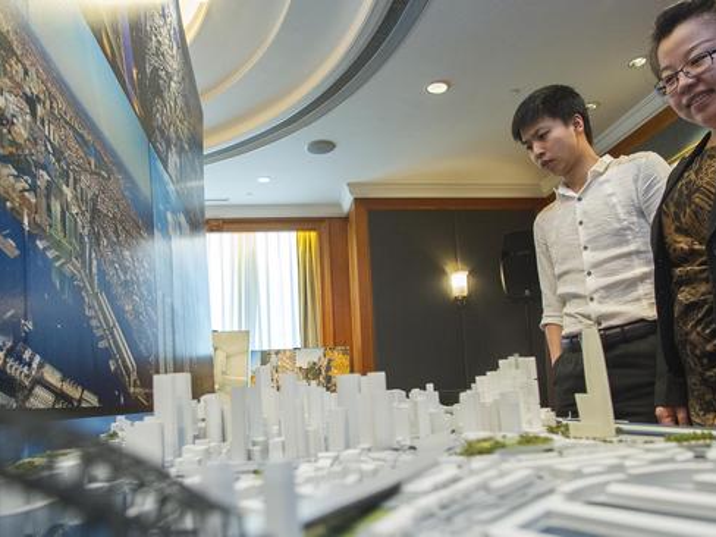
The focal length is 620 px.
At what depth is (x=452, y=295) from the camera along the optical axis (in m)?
6.03

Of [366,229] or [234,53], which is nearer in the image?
[234,53]

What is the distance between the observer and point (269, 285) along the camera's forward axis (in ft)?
21.7

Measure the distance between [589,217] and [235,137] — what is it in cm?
349

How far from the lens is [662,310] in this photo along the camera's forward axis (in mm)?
1216

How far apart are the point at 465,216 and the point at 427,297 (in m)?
0.91

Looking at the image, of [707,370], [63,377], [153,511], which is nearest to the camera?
[153,511]

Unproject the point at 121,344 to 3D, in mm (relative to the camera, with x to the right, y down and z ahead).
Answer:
(-465, 148, 1207)

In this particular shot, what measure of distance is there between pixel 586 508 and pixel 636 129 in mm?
4840

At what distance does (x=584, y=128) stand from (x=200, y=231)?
1750 mm

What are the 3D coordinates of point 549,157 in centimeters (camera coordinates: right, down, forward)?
(52, -30, 172)

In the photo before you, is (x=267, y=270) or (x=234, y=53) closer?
(x=234, y=53)

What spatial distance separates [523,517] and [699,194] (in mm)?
877

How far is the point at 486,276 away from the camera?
611 centimetres

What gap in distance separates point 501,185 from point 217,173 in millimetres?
2750

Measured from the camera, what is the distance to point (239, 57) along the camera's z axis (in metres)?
3.90

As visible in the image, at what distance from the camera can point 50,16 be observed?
94cm

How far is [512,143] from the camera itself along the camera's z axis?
519cm

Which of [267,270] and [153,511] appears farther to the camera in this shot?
[267,270]

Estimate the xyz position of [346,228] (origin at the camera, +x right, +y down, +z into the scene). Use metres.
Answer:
(-0.12, -0.43, 6.65)

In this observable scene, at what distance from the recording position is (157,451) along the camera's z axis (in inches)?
32.2

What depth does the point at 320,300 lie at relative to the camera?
259 inches

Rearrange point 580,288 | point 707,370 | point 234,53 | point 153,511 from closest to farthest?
point 153,511
point 707,370
point 580,288
point 234,53
